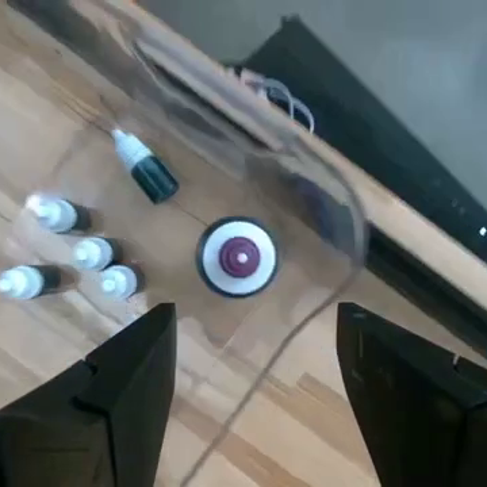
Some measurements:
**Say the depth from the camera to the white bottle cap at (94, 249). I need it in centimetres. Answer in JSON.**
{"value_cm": 22.0}

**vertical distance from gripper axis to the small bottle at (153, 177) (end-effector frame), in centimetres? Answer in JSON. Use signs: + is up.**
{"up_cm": 0.5}

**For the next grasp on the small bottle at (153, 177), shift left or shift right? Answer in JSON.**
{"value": "left"}

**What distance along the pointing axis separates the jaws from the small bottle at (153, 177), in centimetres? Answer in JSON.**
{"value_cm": 14.6}

